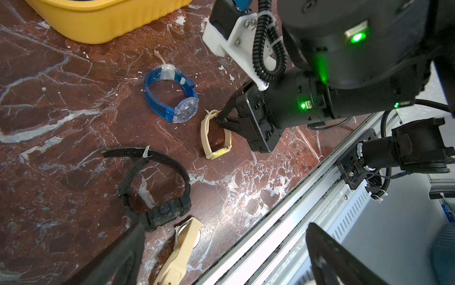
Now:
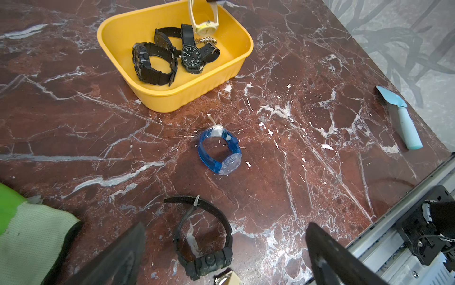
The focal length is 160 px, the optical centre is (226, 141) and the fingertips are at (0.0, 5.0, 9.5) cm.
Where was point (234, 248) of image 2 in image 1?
[193, 196]
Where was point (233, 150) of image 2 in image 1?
[188, 95]
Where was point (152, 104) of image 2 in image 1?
[66, 28]
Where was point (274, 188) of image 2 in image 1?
[235, 136]
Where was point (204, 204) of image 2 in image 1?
[157, 156]
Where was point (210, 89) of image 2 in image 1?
[154, 17]
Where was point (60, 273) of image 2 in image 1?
out of view
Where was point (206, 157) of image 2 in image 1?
[156, 104]
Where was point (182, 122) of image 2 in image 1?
[120, 60]
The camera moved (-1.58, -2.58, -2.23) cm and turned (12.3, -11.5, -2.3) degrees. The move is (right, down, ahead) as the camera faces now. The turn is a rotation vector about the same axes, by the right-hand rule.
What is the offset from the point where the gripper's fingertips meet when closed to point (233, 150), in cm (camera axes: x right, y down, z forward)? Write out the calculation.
In image 1: (188, 95)
Lens distortion: small, but non-square pixels can throw off triangulation
Estimated depth ~ 27.5 cm
Right of the camera = (x - centre x) * depth / focal length = (233 - 226) * 27.5 / 160 = 1.2 cm
Down from the camera = (y - centre y) * depth / focal length = (150 - 141) * 27.5 / 160 = 1.5 cm
From the fingertips = (right, down, depth) - fingertips = (1.2, 1.5, 27.5) - (0.0, 5.0, 9.5) = (1.2, -3.5, 18.0) cm
Would the fingertips close on that exact spot? no
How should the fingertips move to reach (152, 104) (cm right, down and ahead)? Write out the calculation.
In image 1: (66, 28)
Lens distortion: small
Without the rotation = (66, 28) rotated by (-12.3, 11.5, 2.3) degrees = (135, 81)
Disparity in y = 81 - 104 = -23 px
Pixels from centre = 81 - 141 = -60 px
Depth = (focal length * move down - pixels from centre * move ahead) / disparity = (160 * (-2.58) - (-60) * (-2.23)) / (-23) = (-412.8 - 133.8) / (-23) = -546.6 / (-23) = 23.8 cm
Right of the camera ~ -11.1 cm
Down from the camera ~ -5.1 cm
From the fingertips = (right, down, depth) - fingertips = (-11.1, -5.1, 23.8) - (0.0, 5.0, 9.5) = (-11.1, -10.1, 14.3) cm
Would the fingertips close on that exact spot? no
